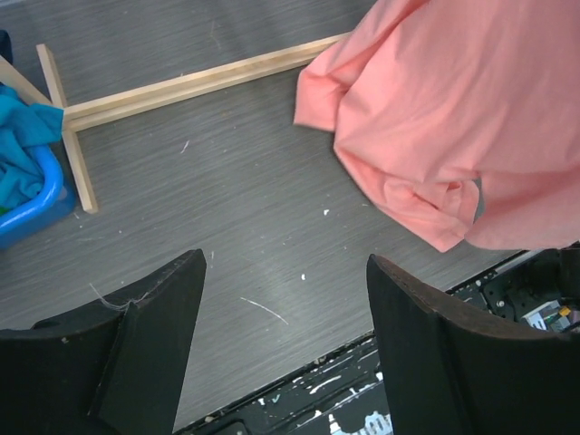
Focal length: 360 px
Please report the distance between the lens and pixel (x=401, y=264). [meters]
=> I'd say 0.555 meters.
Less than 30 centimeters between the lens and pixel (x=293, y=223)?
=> No
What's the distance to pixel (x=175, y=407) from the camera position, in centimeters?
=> Its depth is about 11.4 centimeters.
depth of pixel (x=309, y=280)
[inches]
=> Close to 21.1 inches.
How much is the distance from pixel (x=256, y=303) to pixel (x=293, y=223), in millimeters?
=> About 132 millimeters apart.
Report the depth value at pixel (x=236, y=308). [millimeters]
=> I'd say 515 millimeters.
